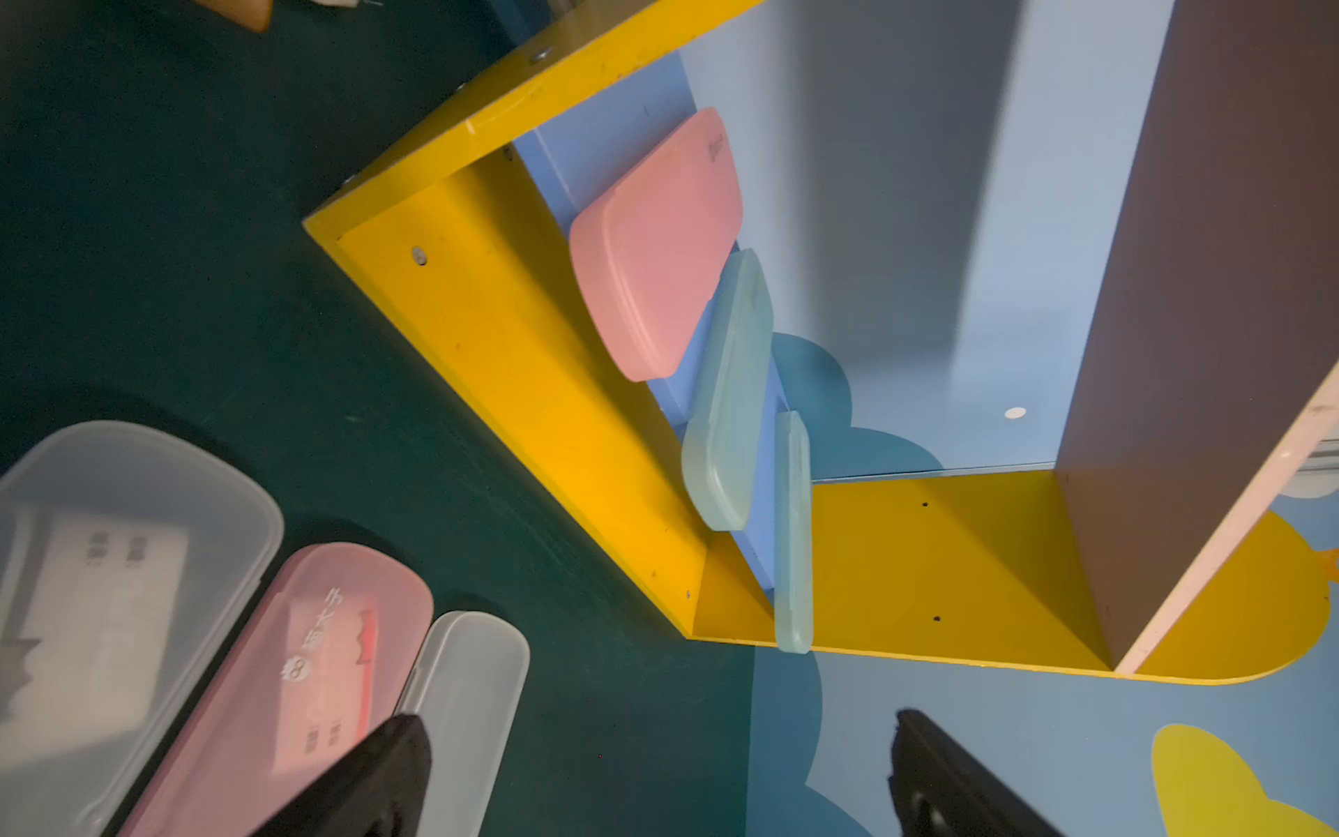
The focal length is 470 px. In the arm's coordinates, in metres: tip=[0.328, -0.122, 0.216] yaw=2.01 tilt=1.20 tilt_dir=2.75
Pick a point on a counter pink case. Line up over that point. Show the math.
Counter pink case: at (657, 231)
Where the gripper would land: (220, 648)
Offset right in the picture ≈ 0.074 m
Offset up in the picture ≈ 0.167 m
Picture right, in the arm's axes = (cos(yaw), sin(yaw)) = (cos(2.01), sin(2.01)) = (-0.425, 0.905)
Picture up, in the arm's axes = (-sin(yaw), cos(yaw)) = (-0.905, -0.425)
Move = offset right × picture right + offset up × picture up = 0.074 × (-0.425, 0.905) + 0.167 × (-0.905, -0.425) = (-0.183, -0.004) m
Goal = tip + move = (0.328, -0.122) + (-0.183, -0.004) = (0.145, -0.126) m
Length of the move = √((-0.183)² + (-0.004)²) = 0.183 m
Lined up before moving (within 0.02 m)? 0.183 ≥ 0.02, so no
